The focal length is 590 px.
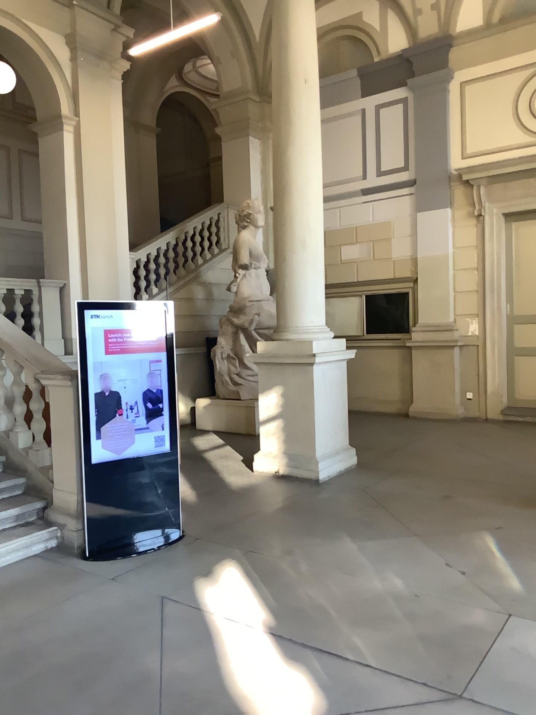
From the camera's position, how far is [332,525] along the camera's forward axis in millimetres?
4637

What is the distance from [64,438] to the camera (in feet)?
14.6

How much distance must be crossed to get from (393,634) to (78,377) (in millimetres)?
2772

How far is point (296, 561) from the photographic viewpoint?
393cm

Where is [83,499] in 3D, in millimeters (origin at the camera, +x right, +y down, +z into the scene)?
(-1311, 1076, 4238)

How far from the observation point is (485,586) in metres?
3.46

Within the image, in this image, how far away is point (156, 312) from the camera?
15.0ft

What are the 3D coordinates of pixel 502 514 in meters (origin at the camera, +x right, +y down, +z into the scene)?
(1.87, 1.30, 4.69)

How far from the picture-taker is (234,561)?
156 inches

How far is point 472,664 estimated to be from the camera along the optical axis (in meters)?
2.71

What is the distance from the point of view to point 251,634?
9.92 ft

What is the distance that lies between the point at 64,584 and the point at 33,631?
23.6 inches

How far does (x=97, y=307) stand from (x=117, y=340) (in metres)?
0.28

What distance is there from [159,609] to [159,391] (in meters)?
1.71

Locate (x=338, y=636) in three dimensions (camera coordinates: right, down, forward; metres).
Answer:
(0.36, 1.44, 2.97)

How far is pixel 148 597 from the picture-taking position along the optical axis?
347cm
